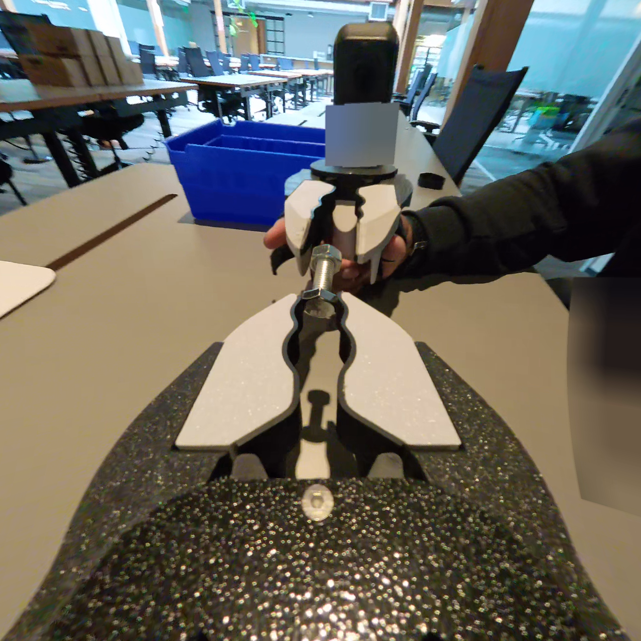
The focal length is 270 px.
I'd like to know which is nearer the camera: the spot at 623,588 or the spot at 630,220. Format: JSON
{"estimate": "spot at 623,588"}

I'd like to know which is nearer the camera: the spot at 67,146 or the spot at 123,186. Format: JSON
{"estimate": "spot at 123,186"}

I'd like to know which is nearer the camera: the spot at 487,228 or the spot at 317,8. Format: JSON
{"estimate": "spot at 487,228"}

What's the camera depth reading for the spot at 148,378? [mm] Format: JSON
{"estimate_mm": 211}

Using depth, how far is the spot at 317,8 from the spot at 123,186? [mm] Format: JSON
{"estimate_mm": 7064}

